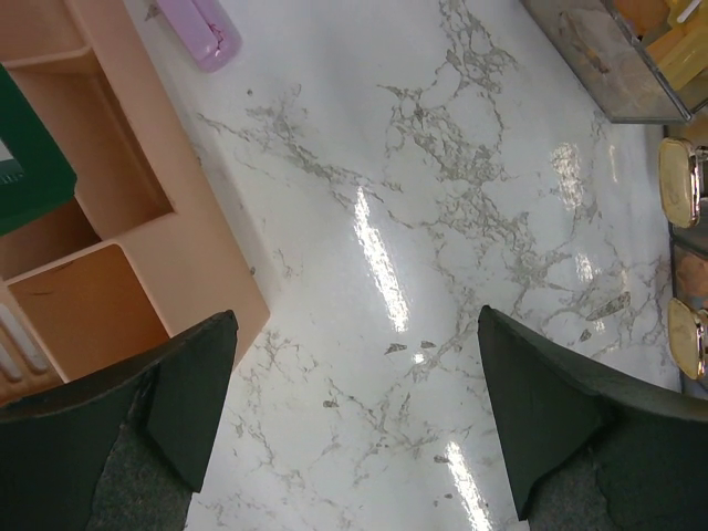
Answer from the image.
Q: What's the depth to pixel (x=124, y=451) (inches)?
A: Approx. 3.1 in.
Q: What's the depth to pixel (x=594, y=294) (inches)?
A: Approx. 9.7 in.
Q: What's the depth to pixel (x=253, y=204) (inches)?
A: Approx. 9.9 in.
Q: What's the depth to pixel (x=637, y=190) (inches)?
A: Approx. 8.8 in.
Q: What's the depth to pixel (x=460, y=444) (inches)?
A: Approx. 11.5 in.
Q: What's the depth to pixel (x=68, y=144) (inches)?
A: Approx. 7.6 in.
